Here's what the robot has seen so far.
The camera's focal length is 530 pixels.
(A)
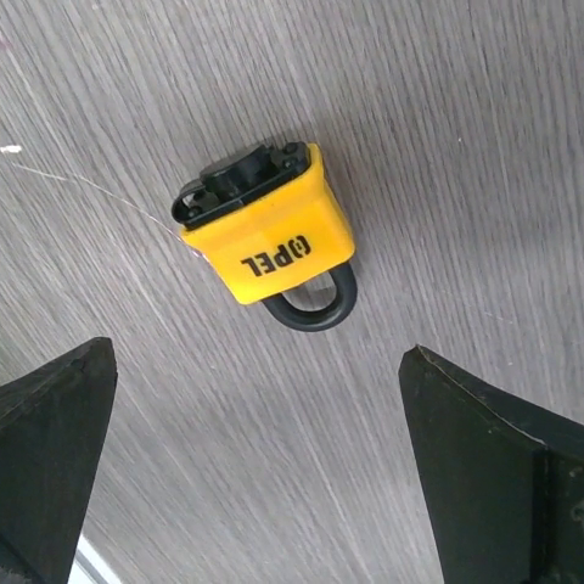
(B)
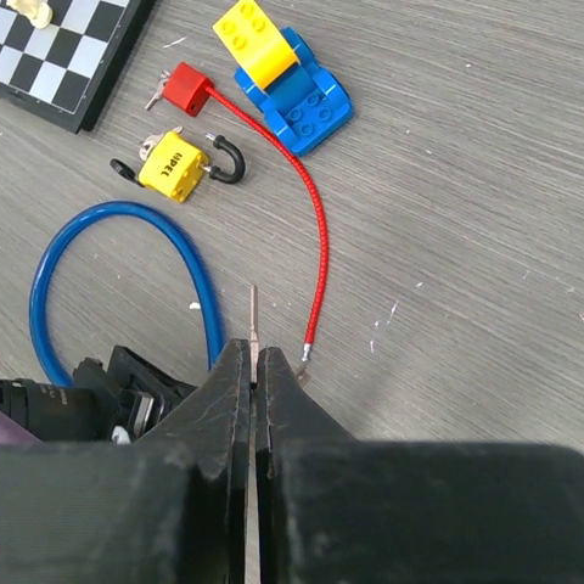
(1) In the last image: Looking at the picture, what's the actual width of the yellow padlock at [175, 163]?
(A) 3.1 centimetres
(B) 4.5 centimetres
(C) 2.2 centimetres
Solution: (B) 4.5 centimetres
